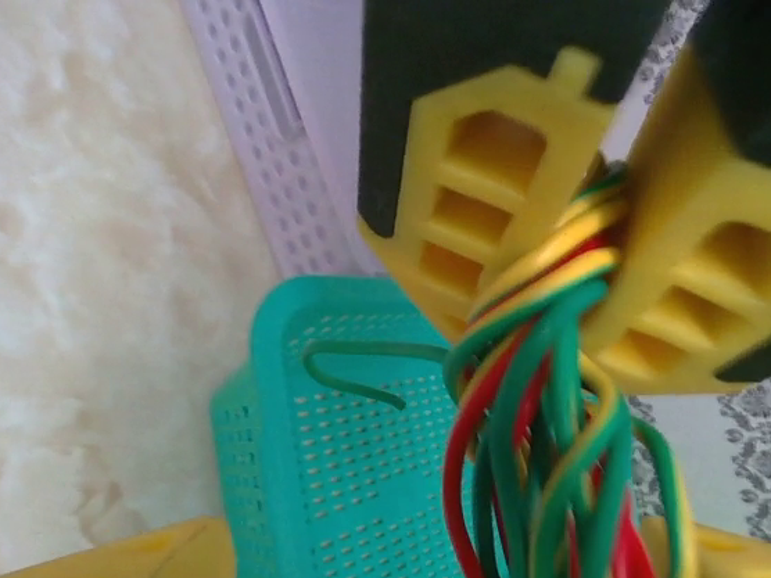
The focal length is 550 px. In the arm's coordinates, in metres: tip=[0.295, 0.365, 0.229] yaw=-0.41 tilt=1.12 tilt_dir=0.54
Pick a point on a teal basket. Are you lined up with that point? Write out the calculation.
Teal basket: pixel (350, 575)
Spot straight below the gripper: (29, 547)
Gap right in the picture ≈ 0.177 m
Gap up in the picture ≈ -0.016 m
Picture right, in the arm's axes = (cos(yaw), sin(yaw)) = (cos(-0.41), sin(-0.41)) = (0.917, -0.399)
Picture up, in the arm's axes = (-sin(yaw), cos(yaw)) = (0.399, 0.917)
Move = gap right × picture right + gap up × picture up = 0.177 × (0.917, -0.399) + (-0.016) × (0.399, 0.917) = (0.156, -0.085) m
New position = tip + move = (0.295, 0.365) + (0.156, -0.085) = (0.451, 0.280) m
Distance to move = √(0.156² + (-0.085)²) = 0.178 m
Lined up (within 0.02 m)? 0.178 ≥ 0.02, so no
